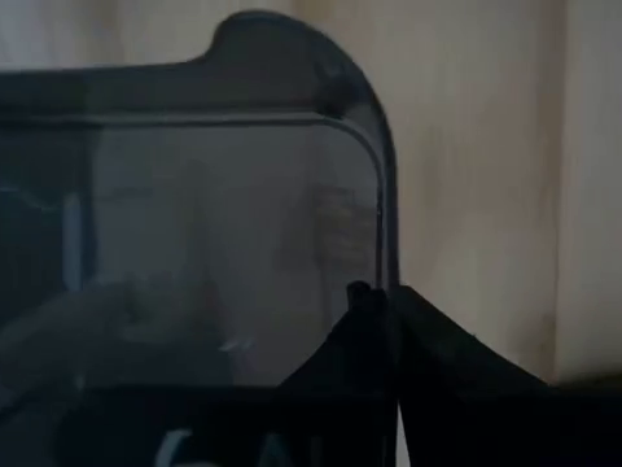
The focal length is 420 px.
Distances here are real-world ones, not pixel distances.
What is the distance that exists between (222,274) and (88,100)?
0.382 feet

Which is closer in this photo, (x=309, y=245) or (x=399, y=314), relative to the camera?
(x=399, y=314)

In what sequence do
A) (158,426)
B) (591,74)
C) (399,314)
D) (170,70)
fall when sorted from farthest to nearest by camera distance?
(170,70)
(591,74)
(399,314)
(158,426)

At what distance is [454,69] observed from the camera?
0.215 meters

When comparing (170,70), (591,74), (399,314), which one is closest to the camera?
(399,314)

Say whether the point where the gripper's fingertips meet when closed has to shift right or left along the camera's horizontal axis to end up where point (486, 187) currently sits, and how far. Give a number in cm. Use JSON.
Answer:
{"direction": "right", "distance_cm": 7.6}

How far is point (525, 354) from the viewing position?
23.8 centimetres

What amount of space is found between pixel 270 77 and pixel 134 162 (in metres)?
0.088

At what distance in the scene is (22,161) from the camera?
0.817 ft

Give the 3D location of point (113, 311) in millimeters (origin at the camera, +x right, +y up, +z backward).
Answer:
(-113, -45, -255)

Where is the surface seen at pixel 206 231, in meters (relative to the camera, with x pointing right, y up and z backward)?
(-0.057, 0.001, -0.241)

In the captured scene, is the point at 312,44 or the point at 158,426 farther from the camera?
the point at 312,44

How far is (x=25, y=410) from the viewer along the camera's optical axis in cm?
26.7

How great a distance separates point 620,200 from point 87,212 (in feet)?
0.960

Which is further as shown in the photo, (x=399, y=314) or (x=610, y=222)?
(x=610, y=222)

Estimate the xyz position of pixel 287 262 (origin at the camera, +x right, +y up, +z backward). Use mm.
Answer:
(-13, -16, -237)

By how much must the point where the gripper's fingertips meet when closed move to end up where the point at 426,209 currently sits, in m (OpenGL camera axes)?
(0.045, 0.034, -0.128)

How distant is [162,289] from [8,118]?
12.4 cm

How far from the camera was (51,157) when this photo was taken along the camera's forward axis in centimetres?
24.6

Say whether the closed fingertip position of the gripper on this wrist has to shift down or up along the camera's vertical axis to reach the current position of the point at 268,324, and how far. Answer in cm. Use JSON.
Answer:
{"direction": "down", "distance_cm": 3.2}

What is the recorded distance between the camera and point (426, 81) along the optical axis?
8.67 inches

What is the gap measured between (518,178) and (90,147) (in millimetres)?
235

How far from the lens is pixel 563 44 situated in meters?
0.199

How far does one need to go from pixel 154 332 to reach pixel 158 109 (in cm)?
12.5

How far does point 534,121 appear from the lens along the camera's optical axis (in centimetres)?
21.0

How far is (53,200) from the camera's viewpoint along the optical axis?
0.820 feet

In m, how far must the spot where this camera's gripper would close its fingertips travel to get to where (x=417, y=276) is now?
0.144
